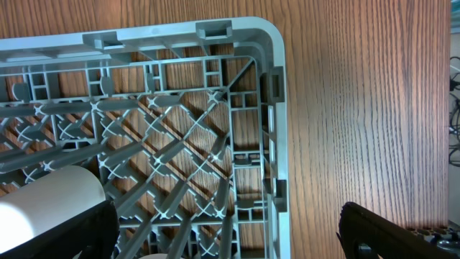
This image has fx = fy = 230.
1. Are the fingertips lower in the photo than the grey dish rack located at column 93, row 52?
Yes.
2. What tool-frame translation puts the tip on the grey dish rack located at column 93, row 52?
0.134m left; 0.044m up; 0.166m forward.
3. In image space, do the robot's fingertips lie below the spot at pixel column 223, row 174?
Yes.
